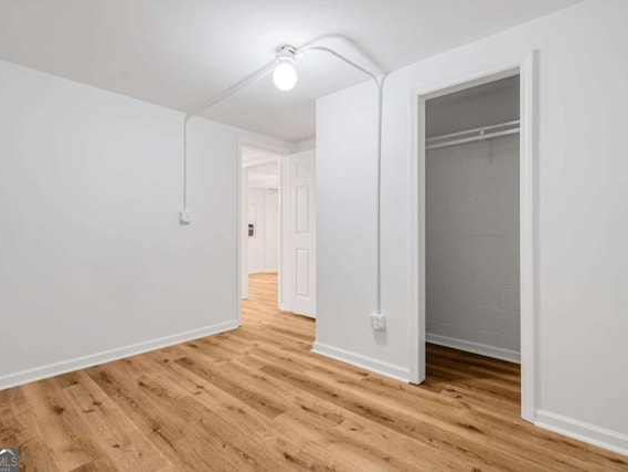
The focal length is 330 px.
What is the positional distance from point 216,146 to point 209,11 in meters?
1.89

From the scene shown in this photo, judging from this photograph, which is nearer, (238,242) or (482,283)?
(482,283)

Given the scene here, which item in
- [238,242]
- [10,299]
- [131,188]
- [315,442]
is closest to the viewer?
[315,442]

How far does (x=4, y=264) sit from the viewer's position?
225 cm

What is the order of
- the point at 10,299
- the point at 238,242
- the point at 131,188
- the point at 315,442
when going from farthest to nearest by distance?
the point at 238,242, the point at 131,188, the point at 10,299, the point at 315,442

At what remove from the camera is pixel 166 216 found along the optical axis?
317 cm

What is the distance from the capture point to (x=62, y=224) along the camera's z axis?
2.51 meters

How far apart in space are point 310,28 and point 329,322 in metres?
2.27

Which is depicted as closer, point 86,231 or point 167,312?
point 86,231

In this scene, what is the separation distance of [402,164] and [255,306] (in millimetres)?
3298

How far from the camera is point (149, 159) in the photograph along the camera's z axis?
119 inches

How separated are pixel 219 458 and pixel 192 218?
2354 mm

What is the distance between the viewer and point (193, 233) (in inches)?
134

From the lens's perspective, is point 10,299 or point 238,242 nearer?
point 10,299

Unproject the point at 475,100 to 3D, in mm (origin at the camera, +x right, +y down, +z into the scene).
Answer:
(1482, -1253, 3066)

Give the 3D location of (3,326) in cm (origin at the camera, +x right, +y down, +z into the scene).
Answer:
(-222, 65, 224)

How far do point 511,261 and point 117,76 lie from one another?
362 cm

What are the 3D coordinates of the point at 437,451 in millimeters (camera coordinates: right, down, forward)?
(616, 1077, 1655)

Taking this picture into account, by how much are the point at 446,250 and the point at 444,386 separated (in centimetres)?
139

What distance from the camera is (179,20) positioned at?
187 centimetres

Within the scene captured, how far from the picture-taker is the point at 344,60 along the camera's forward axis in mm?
2298

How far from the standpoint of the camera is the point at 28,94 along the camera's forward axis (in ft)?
7.67

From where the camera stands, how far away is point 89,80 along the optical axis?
2549 millimetres
